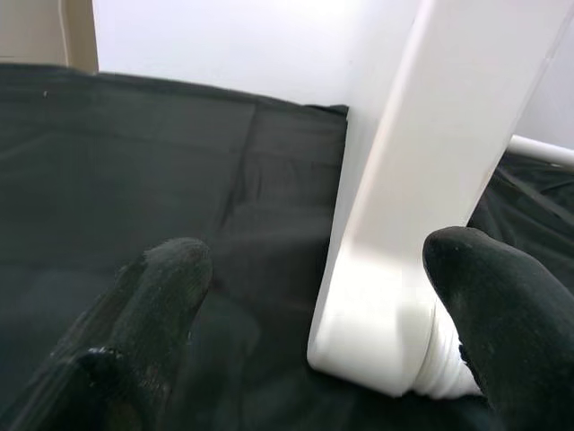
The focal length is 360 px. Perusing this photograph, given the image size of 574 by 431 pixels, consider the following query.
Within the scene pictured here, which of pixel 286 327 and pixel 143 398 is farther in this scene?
pixel 286 327

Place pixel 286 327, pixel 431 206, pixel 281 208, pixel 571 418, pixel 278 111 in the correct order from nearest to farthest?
pixel 571 418, pixel 431 206, pixel 286 327, pixel 281 208, pixel 278 111

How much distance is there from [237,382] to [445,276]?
4.69 inches

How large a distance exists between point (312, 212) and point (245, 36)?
1.281 ft

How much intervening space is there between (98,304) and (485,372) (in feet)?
0.254

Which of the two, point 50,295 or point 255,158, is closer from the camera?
point 50,295

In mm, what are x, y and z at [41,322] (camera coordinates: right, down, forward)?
(-122, 56, 179)

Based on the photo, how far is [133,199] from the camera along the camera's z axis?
0.310m

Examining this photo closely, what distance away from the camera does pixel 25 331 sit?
17.2cm

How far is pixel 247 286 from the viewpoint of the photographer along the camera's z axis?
22.6 centimetres

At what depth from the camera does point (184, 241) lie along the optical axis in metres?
0.094

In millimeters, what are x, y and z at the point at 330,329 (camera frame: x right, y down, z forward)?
(20, 55, 166)

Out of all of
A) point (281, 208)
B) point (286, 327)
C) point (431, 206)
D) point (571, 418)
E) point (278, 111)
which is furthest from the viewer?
point (278, 111)

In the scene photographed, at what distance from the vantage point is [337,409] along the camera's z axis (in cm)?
16.6

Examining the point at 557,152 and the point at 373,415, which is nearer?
the point at 373,415

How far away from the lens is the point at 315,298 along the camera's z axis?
0.750 feet

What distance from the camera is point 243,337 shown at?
0.192 metres

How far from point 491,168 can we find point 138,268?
12.9 cm

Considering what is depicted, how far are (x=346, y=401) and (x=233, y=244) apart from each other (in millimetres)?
133

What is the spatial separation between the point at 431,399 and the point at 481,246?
124 mm

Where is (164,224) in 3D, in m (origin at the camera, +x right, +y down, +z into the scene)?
(-0.096, 0.012, 0.284)

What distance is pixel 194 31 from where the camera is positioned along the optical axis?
58.0cm

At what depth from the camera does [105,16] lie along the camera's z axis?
22.73 inches
